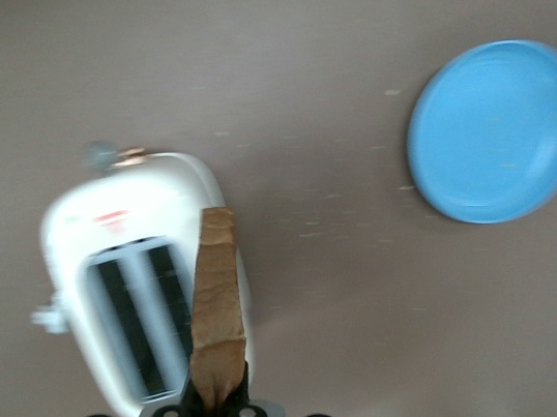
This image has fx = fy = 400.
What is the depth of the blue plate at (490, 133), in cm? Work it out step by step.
Physical span ~ 19.8 cm
Opposite edges: (489, 43), (489, 222)
Span in the image = 222 - 43 = 179 px
Distance = focal length * physical span / span in the image = 400 * 19.8 / 179 = 44.2 cm
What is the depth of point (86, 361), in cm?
50.5
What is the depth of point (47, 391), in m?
0.51
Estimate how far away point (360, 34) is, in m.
0.43
